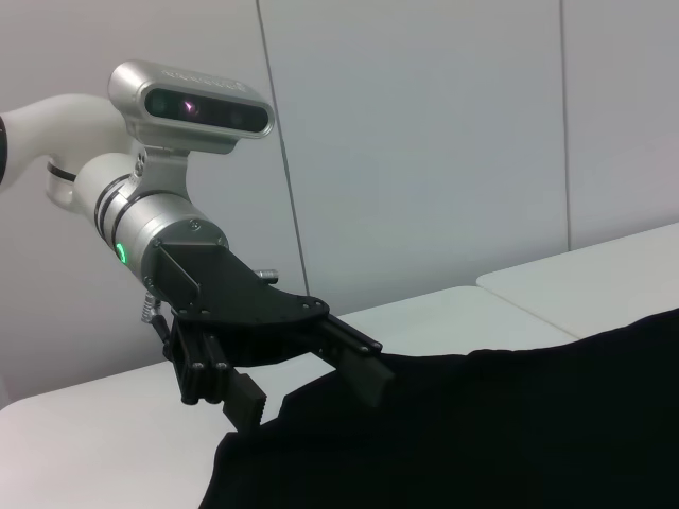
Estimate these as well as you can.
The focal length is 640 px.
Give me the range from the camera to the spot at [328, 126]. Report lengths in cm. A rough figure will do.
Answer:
82 centimetres
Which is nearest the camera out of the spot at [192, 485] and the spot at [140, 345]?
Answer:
the spot at [192, 485]
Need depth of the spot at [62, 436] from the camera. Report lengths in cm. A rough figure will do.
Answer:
62 centimetres
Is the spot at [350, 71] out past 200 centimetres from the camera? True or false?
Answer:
false
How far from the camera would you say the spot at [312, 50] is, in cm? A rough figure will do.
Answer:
79 centimetres
